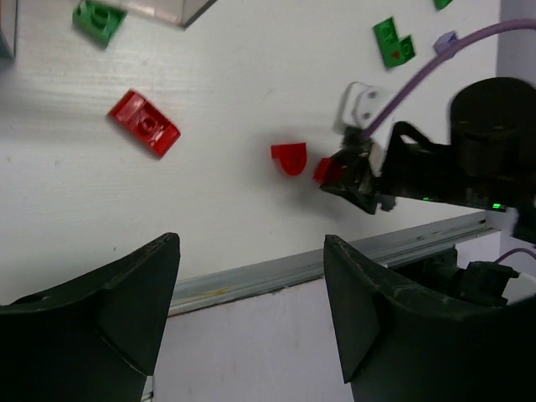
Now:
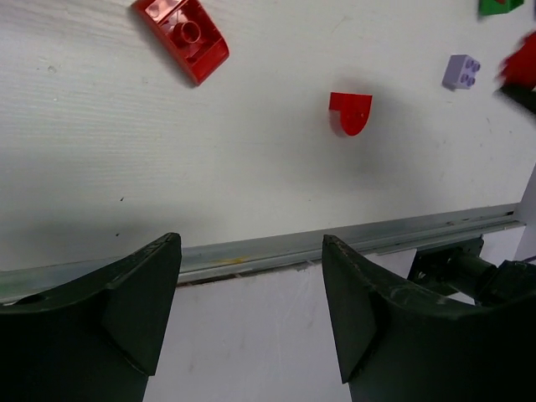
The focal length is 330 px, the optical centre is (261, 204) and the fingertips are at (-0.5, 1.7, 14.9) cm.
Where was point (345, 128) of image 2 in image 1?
[287, 170]
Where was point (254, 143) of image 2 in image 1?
[213, 193]
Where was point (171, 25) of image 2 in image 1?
[136, 121]
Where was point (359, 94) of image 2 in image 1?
[294, 143]
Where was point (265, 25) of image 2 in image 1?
[206, 107]
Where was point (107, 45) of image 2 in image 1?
[94, 142]
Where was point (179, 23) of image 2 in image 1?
[141, 119]
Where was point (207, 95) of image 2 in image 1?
[170, 163]
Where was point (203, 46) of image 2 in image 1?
[159, 131]
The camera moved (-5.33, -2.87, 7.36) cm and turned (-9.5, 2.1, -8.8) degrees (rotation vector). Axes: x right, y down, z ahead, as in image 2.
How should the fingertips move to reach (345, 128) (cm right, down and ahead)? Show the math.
Match in image 1: (287, 170)
Lens distortion: small
Corrected for the turn = (287, 170) rotated by (9.5, -2.1, 8.8) degrees = (285, 117)
Shift in x = 285 - 345 = -60 px
Pixels from centre = 285 - 261 = 24 px
Depth = (focal length * move right - pixels from centre * move ahead) / shift = (330 * (-5.33) - 24 * 7.36) / (-60) = (-1758.9 - 176.64) / (-60) = -1935.54 / (-60) = 32.3 cm
Right of the camera = (x - centre x) * depth / focal length = (345 - 261) * 32.3 / 330 = 8.2 cm
Down from the camera = (y - centre y) * depth / focal length = (128 - 204) * 32.3 / 330 = -7.4 cm
From the fingertips = (right, down, depth) - fingertips = (8.2, -7.4, 32.3) - (-0.5, 1.7, 14.9) = (8.7, -9.1, 17.4) cm
Between the fingers? no
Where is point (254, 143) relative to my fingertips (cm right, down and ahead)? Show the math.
Match in image 1: (213, 193)
Lens distortion: small
Corrected for the turn = (213, 193) rotated by (9.5, -2.1, 8.8) degrees = (206, 129)
Shift in x = 206 - 254 = -48 px
Pixels from centre = 206 - 261 = -55 px
Depth = (focal length * move right - pixels from centre * move ahead) / shift = (330 * (-5.33) - (-55) * 7.36) / (-48) = (-1758.9 - (-404.8)) / (-48) = -1354.1 / (-48) = 28.2 cm
Right of the camera = (x - centre x) * depth / focal length = (254 - 261) * 28.2 / 330 = -0.6 cm
Down from the camera = (y - centre y) * depth / focal length = (143 - 204) * 28.2 / 330 = -5.2 cm
From the fingertips = (right, down, depth) - fingertips = (-0.6, -5.2, 28.2) - (-0.5, 1.7, 14.9) = (-0.1, -6.9, 13.3) cm
Between the fingers? no
